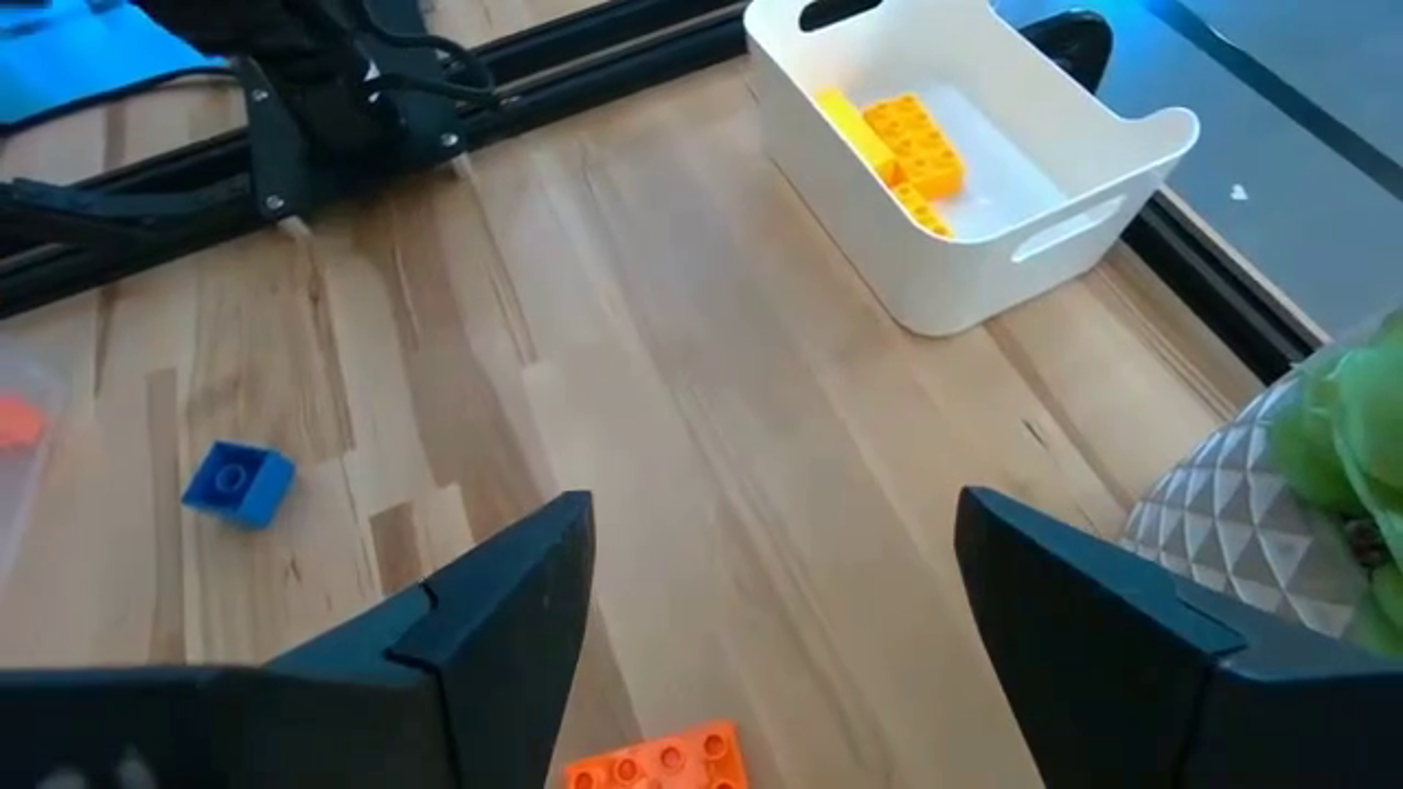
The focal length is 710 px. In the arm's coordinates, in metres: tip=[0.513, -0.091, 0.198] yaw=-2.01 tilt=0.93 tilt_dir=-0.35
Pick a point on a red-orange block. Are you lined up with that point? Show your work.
Red-orange block: pixel (689, 759)
Where the gripper would land if lowered vertically: (796, 714)
Offset right in the picture ≈ -0.038 m
Offset up in the picture ≈ -0.018 m
Picture right, in the arm's axes = (cos(yaw), sin(yaw)) = (cos(-2.01), sin(-2.01)) = (-0.425, -0.905)
Picture up, in the arm's axes = (-sin(yaw), cos(yaw)) = (0.905, -0.425)
Move = offset right × picture right + offset up × picture up = -0.038 × (-0.425, -0.905) + (-0.018) × (0.905, -0.425) = (0.000, 0.042) m
Goal = tip + move = (0.513, -0.091) + (0.000, 0.042) = (0.513, -0.049) m
Length of the move = √(0.000² + 0.042²) = 0.042 m
Lined up (within 0.02 m)? 0.042 ≥ 0.02, so no
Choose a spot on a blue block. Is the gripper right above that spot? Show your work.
Blue block: pixel (242, 483)
Where the gripper would land if lowered vertically: (796, 714)
Offset right in the picture ≈ -0.246 m
Offset up in the picture ≈ 0.094 m
Picture right, in the arm's axes = (cos(yaw), sin(yaw)) = (cos(-2.01), sin(-2.01)) = (-0.425, -0.905)
Picture up, in the arm's axes = (-sin(yaw), cos(yaw)) = (0.905, -0.425)
Move = offset right × picture right + offset up × picture up = -0.246 × (-0.425, -0.905) + 0.094 × (0.905, -0.425) = (0.190, 0.183) m
Goal = tip + move = (0.513, -0.091) + (0.190, 0.183) = (0.703, 0.092) m
Length of the move = √(0.190² + 0.183²) = 0.264 m
Lined up (within 0.02 m)? 0.264 ≥ 0.02, so no
